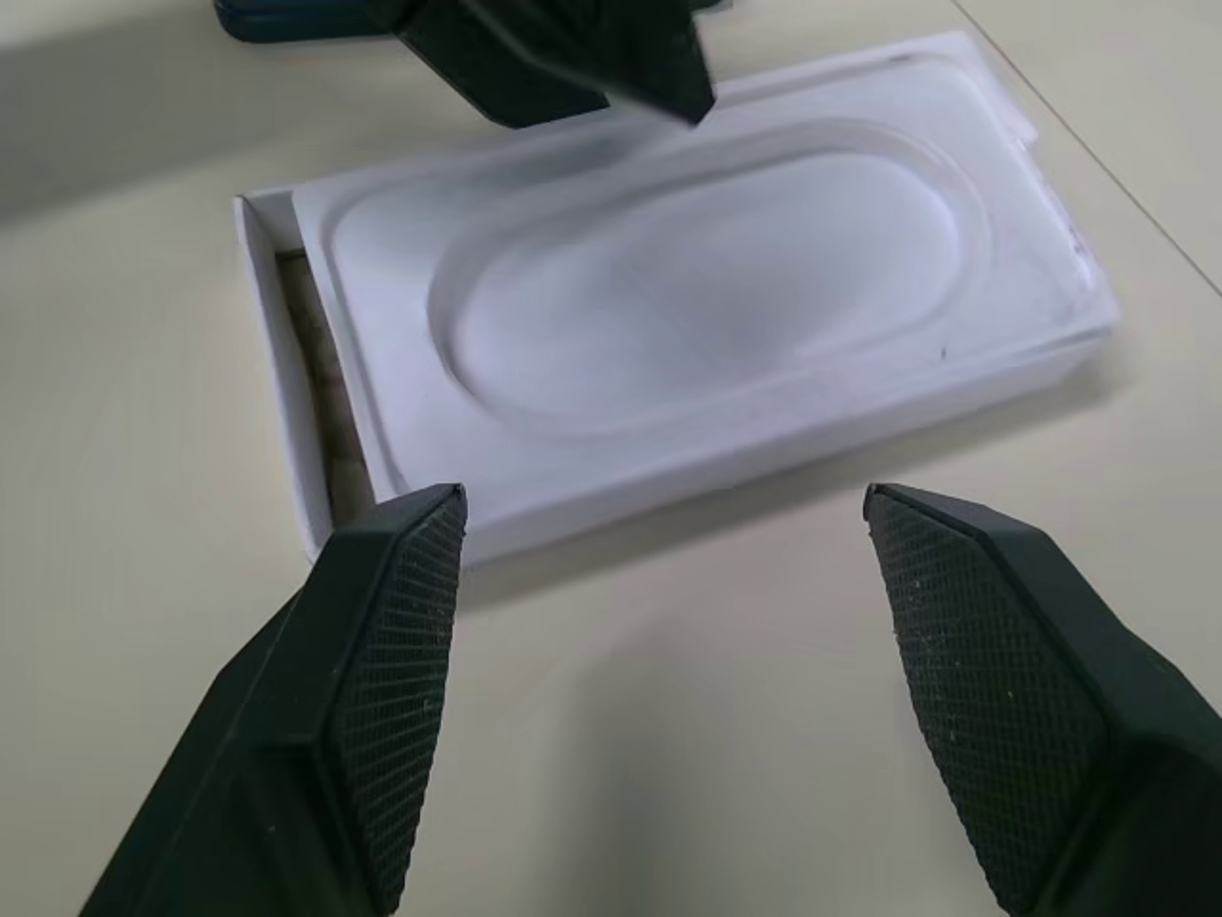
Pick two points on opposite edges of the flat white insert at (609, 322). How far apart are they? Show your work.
Physical span ~ 18.5 cm
Edges: (276, 400), (1070, 216)
Span in pixels = sqrt((1070 - 276)**2 + (400 - 216)**2) = 815 px
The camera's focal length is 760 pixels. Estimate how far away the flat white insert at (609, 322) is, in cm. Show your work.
Depth = focal length * physical span / span in pixels = 760 * 18.5 / 815 = 17.3 cm
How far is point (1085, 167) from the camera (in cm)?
23.1
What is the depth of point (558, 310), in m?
0.166
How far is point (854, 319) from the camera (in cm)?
16.9
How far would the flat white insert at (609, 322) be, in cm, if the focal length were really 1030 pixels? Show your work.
Depth = focal length * physical span / span in pixels = 1030 * 18.5 / 815 = 23.4 cm
